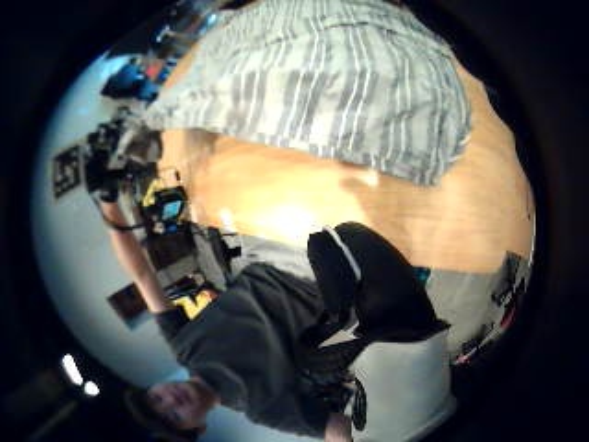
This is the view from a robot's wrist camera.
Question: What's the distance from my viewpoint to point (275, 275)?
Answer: I'd say 17.6 inches.

